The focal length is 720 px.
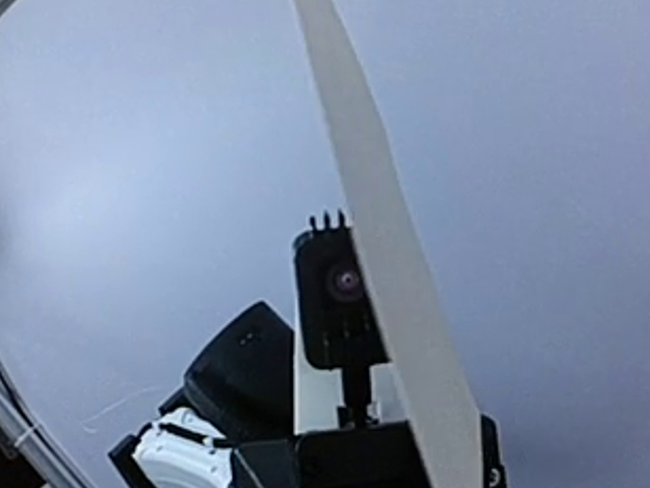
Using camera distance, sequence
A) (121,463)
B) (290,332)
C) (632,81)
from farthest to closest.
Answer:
1. (632,81)
2. (121,463)
3. (290,332)

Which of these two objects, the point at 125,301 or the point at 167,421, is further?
the point at 125,301

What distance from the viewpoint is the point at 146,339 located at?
0.780 meters

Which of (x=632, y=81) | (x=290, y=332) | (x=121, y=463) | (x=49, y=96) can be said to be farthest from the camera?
(x=49, y=96)

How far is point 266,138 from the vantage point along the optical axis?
75.4 cm

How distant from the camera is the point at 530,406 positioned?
0.743m

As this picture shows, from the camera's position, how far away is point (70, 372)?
793 mm

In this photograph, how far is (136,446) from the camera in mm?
559

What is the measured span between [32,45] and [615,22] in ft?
2.154

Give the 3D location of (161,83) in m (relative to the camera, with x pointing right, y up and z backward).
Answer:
(-0.181, 0.174, -0.762)

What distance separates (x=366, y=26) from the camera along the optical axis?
738 mm

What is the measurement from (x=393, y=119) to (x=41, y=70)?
40.9 cm

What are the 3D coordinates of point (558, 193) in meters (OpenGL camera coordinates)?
(0.245, 0.055, -0.728)

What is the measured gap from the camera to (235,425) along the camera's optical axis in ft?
1.078

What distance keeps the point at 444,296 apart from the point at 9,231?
19.87 inches

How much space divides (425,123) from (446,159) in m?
0.044

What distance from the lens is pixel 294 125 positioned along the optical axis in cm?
75.1

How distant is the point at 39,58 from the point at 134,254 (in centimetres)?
25.7

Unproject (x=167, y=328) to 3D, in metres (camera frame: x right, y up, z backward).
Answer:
(-0.175, -0.091, -0.777)

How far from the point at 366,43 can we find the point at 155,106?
0.777 ft

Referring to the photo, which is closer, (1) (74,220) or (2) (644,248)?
(2) (644,248)

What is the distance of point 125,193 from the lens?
0.773 m
